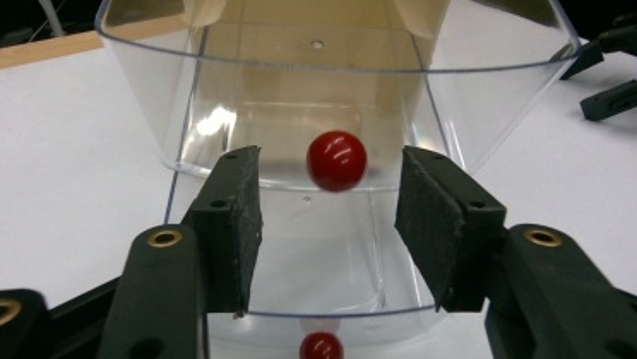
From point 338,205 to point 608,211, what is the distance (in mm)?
189

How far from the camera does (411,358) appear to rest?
6.90 inches

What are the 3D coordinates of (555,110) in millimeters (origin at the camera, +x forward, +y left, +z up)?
(355, -221, 65)

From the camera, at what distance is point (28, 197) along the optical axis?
0.224 meters

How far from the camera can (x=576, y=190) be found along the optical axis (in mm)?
275

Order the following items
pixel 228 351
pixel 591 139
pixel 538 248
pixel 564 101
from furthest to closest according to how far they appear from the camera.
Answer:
pixel 564 101, pixel 591 139, pixel 228 351, pixel 538 248

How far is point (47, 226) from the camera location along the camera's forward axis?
210 mm

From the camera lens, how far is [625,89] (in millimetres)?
320

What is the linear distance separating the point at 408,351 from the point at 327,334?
0.185 feet

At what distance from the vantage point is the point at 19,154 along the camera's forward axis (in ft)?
0.825

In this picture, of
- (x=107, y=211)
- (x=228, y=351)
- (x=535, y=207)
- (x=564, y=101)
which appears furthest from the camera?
(x=564, y=101)

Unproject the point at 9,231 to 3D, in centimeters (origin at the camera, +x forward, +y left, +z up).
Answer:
(20.5, 17.8, -3.0)

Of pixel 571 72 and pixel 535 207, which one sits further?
pixel 571 72

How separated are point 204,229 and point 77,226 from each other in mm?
179

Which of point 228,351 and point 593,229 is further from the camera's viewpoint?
point 593,229

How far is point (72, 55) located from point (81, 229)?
0.769 ft

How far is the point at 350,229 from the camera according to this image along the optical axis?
0.751 ft

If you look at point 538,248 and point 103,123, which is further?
point 103,123

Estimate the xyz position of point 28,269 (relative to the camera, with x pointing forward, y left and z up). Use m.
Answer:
(0.190, 0.155, -0.048)

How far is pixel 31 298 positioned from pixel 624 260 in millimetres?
291

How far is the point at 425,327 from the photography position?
18.2cm

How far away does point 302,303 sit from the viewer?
0.191 meters

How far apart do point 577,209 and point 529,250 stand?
0.766 feet
